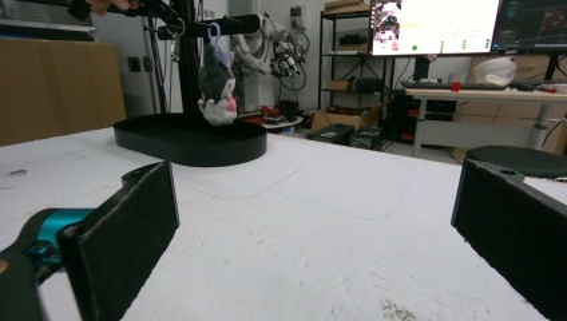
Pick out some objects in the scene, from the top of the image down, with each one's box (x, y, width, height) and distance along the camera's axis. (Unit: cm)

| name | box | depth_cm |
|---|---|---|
| computer monitor | [370, 0, 130, 56] | 155.0 |
| computer monitor | [492, 0, 75, 55] | 139.7 |
| gray plush toy | [198, 24, 39, 102] | 45.5 |
| cardboard box | [0, 39, 126, 107] | 152.1 |
| cardboard box | [337, 43, 32, 12] | 290.3 |
| cardboard box | [326, 80, 23, 11] | 309.9 |
| computer keyboard | [401, 82, 104, 9] | 147.5 |
| white desk | [407, 90, 160, 66] | 171.0 |
| cardboard box | [312, 102, 76, 29] | 250.8 |
| white desk | [0, 130, 543, 191] | 24.3 |
| black round stool | [465, 146, 102, 33] | 93.5 |

